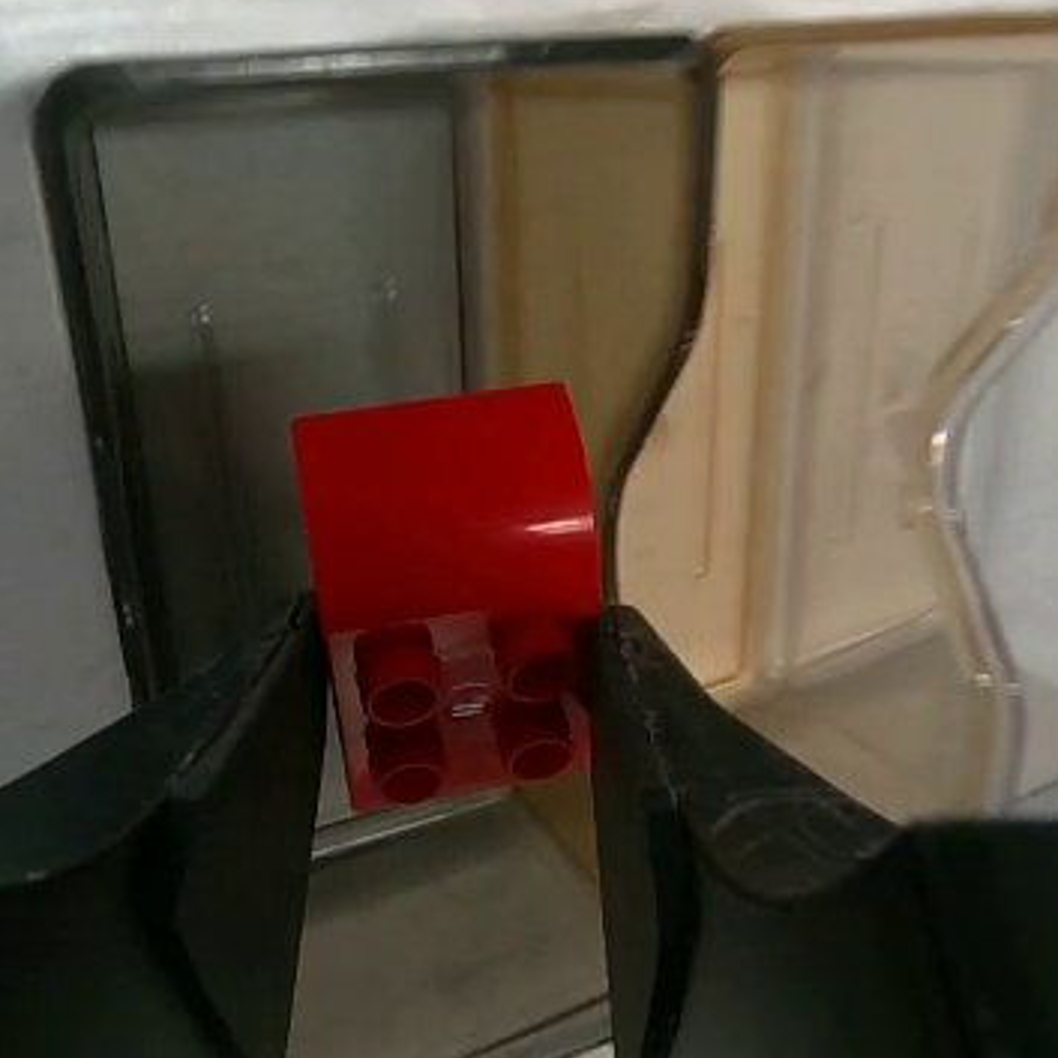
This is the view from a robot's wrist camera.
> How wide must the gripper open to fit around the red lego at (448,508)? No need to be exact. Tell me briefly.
Something like 33 mm.
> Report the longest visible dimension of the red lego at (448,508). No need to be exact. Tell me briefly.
50 mm.
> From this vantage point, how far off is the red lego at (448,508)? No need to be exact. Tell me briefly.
The depth is 134 mm.
